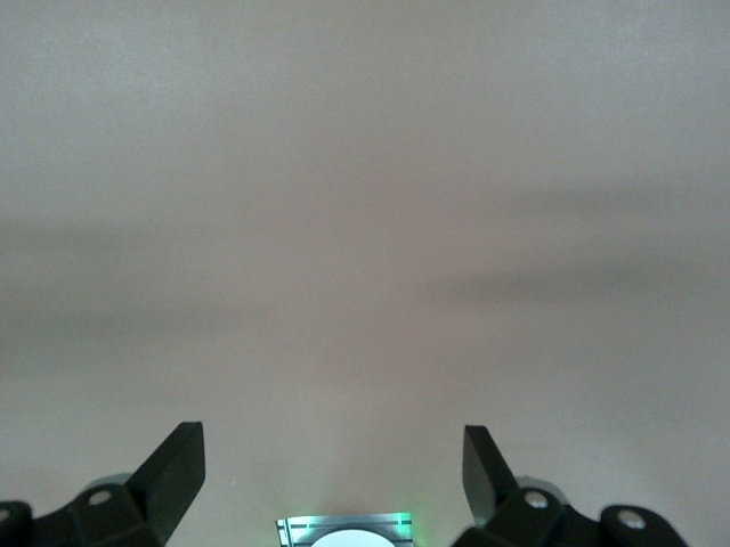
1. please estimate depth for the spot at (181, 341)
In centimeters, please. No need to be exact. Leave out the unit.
54
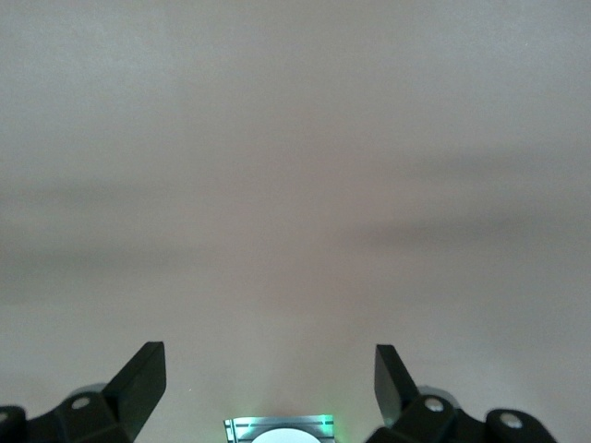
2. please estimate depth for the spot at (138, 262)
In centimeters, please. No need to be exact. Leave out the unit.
53
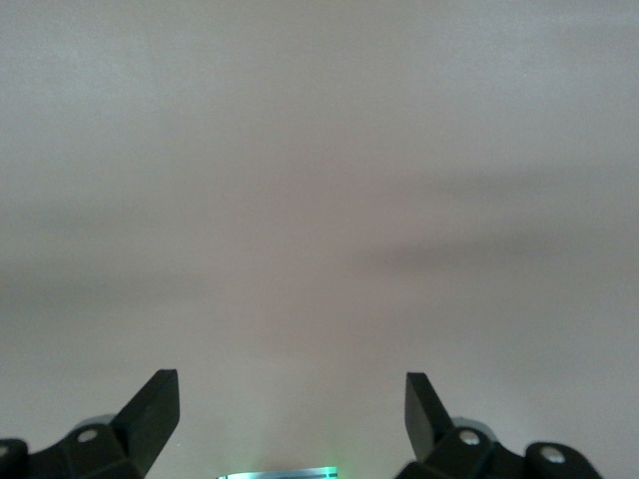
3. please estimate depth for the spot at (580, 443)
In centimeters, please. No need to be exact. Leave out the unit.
64
